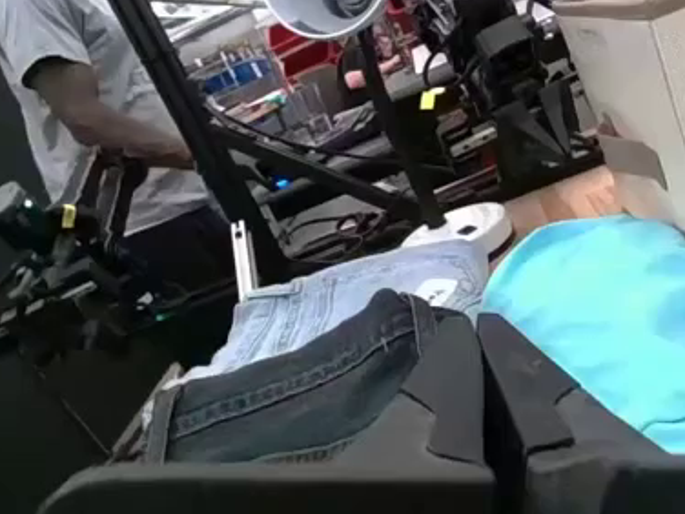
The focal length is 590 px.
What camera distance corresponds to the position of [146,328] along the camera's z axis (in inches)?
35.71

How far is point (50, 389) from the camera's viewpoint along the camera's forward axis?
2.584 meters

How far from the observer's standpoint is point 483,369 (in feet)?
0.272

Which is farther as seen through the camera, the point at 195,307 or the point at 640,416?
the point at 195,307

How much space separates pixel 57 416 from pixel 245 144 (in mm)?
2241

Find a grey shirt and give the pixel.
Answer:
[39,22]

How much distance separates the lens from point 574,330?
31.5 centimetres

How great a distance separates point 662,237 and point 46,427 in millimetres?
2692

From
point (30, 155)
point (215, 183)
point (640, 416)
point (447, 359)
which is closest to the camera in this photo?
point (447, 359)

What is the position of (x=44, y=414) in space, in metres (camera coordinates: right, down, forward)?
(-1.210, 0.645, 2.534)

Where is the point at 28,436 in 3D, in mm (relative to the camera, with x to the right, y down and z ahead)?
(-1226, 705, 2438)

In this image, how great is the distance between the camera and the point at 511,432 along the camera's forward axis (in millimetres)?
73

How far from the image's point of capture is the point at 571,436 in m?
0.060

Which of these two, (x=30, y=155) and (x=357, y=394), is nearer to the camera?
(x=357, y=394)

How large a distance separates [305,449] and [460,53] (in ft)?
1.422

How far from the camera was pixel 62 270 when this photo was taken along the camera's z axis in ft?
2.664

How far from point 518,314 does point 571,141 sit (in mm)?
228

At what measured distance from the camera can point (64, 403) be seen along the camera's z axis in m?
2.599
